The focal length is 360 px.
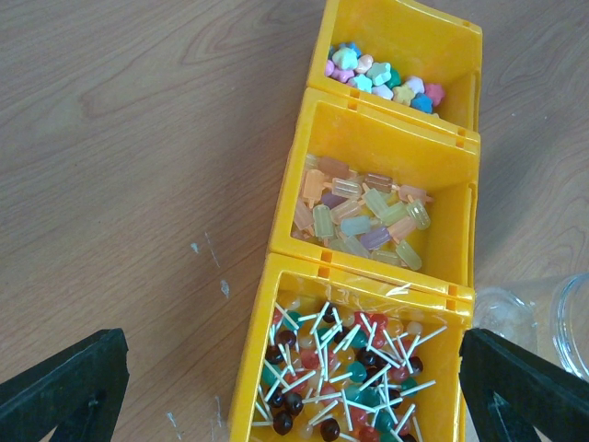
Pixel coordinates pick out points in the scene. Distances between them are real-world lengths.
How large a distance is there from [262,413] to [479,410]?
0.633 ft

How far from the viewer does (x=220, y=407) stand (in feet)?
0.825

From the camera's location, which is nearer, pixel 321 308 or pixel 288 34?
pixel 321 308

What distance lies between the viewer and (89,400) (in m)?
0.081

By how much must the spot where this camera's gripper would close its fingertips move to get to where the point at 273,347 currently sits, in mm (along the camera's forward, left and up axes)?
(160, 13, -54)

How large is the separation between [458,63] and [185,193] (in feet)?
0.919

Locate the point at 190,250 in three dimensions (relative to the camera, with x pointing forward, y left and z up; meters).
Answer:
(0.275, 0.077, -0.021)

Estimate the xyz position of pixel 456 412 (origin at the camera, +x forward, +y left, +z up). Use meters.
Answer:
(0.249, -0.116, -0.132)

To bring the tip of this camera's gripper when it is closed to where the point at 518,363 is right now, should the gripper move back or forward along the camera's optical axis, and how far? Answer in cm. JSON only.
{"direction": "back", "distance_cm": 2.4}

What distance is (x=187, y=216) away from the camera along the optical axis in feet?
0.922

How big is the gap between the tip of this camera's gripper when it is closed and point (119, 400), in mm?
46

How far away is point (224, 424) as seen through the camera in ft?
0.817

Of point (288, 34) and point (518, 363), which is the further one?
point (288, 34)

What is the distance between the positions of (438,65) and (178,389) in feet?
1.188

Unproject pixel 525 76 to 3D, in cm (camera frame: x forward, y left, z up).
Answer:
(43.1, -28.4, 17.6)

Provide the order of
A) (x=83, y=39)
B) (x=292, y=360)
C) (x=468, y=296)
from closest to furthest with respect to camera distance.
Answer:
(x=468, y=296) → (x=292, y=360) → (x=83, y=39)

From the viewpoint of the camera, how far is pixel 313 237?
29.6 centimetres

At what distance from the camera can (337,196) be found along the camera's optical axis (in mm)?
311

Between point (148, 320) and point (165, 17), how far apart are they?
265mm

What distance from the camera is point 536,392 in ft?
0.216

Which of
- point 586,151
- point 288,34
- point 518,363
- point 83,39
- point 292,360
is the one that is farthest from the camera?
point 586,151

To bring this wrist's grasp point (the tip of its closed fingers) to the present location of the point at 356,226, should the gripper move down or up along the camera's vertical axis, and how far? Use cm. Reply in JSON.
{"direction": "up", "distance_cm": 3.1}

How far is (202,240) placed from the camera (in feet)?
0.916

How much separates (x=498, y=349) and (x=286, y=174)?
16.7cm

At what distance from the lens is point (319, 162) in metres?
0.315

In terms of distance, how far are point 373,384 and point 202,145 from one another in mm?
231
